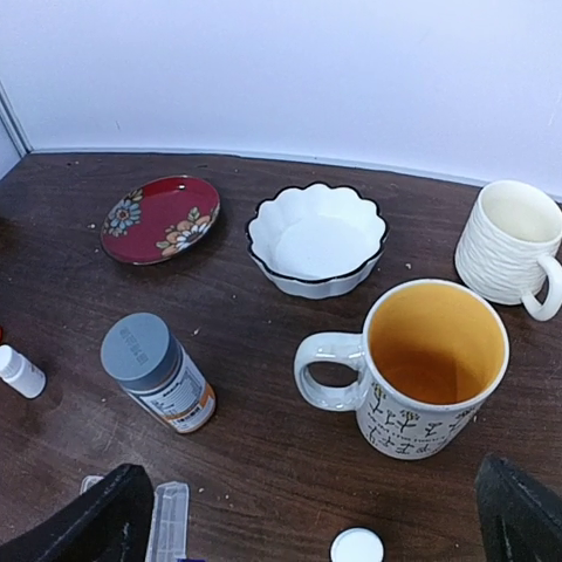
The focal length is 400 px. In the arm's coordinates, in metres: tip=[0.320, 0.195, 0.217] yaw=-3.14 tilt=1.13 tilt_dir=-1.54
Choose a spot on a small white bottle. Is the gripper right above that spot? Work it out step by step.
Small white bottle: pixel (22, 375)
Spot straight below the gripper: (334, 537)
Gap right in the image ~ -0.290 m
Gap up in the image ~ 0.112 m
Image right, in the arm's axes = (cos(yaw), sin(yaw)) = (cos(-3.14), sin(-3.14)) = (-1.000, -0.002)
Image up, in the arm's axes = (-sin(yaw), cos(yaw)) = (0.002, -1.000)
Move = gap right * image right + gap up * image up = -0.290 * (-1.000, -0.002) + 0.112 * (0.002, -1.000) = (0.290, -0.111) m
New position = tip + move = (0.320, 0.195) + (0.290, -0.111) = (0.610, 0.084) m
Distance to move = sqrt(0.290**2 + (-0.111)**2) = 0.311 m
Lined up (within 0.02 m)? 0.311 >= 0.02, so no
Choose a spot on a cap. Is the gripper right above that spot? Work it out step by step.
Cap: pixel (357, 545)
Spot straight below the gripper: (334, 537)
Gap right in the image ~ 0.015 m
Gap up in the image ~ -0.009 m
Image right, in the arm's axes = (cos(yaw), sin(yaw)) = (cos(-3.14), sin(-3.14)) = (-1.000, -0.002)
Image up, in the arm's axes = (-sin(yaw), cos(yaw)) = (0.002, -1.000)
Move = gap right * image right + gap up * image up = 0.015 * (-1.000, -0.002) + (-0.009) * (0.002, -1.000) = (-0.015, 0.009) m
New position = tip + move = (0.320, 0.195) + (-0.015, 0.009) = (0.305, 0.204) m
Distance to move = sqrt((-0.015)**2 + 0.009**2) = 0.017 m
Lined up (within 0.02 m)? 0.017 < 0.02, so yes
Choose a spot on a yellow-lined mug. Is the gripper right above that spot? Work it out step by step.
Yellow-lined mug: pixel (431, 351)
Spot straight below the gripper: (334, 537)
Gap right in the image ~ 0.079 m
Gap up in the image ~ 0.127 m
Image right, in the arm's axes = (cos(yaw), sin(yaw)) = (cos(-3.14), sin(-3.14)) = (-1.000, -0.002)
Image up, in the arm's axes = (-sin(yaw), cos(yaw)) = (0.002, -1.000)
Move = gap right * image right + gap up * image up = 0.079 * (-1.000, -0.002) + 0.127 * (0.002, -1.000) = (-0.079, -0.127) m
New position = tip + move = (0.320, 0.195) + (-0.079, -0.127) = (0.241, 0.068) m
Distance to move = sqrt((-0.079)**2 + (-0.127)**2) = 0.150 m
Lined up (within 0.02 m)? 0.150 >= 0.02, so no
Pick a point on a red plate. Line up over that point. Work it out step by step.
Red plate: pixel (163, 217)
Spot straight below the gripper: (334, 537)
Gap right in the image ~ -0.197 m
Gap up in the image ~ 0.348 m
Image right, in the arm's axes = (cos(yaw), sin(yaw)) = (cos(-3.14), sin(-3.14)) = (-1.000, -0.002)
Image up, in the arm's axes = (-sin(yaw), cos(yaw)) = (0.002, -1.000)
Move = gap right * image right + gap up * image up = -0.197 * (-1.000, -0.002) + 0.348 * (0.002, -1.000) = (0.198, -0.348) m
New position = tip + move = (0.320, 0.195) + (0.198, -0.348) = (0.518, -0.153) m
Distance to move = sqrt(0.198**2 + (-0.348)**2) = 0.400 m
Lined up before the move (within 0.02 m)? 0.400 >= 0.02, so no
